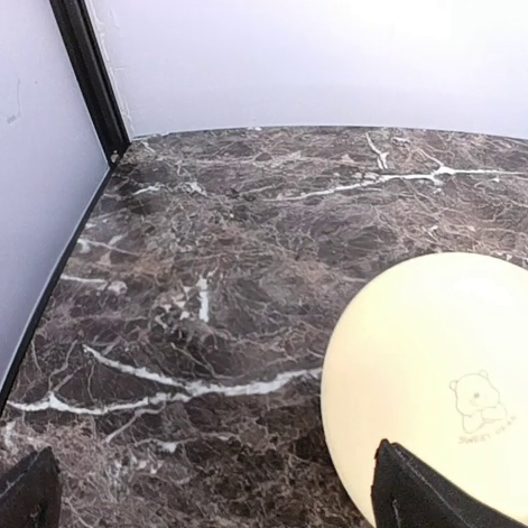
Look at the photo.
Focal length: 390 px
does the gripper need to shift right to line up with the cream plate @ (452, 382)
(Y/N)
Y.

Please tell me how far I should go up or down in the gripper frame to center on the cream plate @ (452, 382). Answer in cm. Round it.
Down 5cm.

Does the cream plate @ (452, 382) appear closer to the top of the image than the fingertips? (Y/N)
Y.

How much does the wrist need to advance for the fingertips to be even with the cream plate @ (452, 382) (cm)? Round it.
9cm.

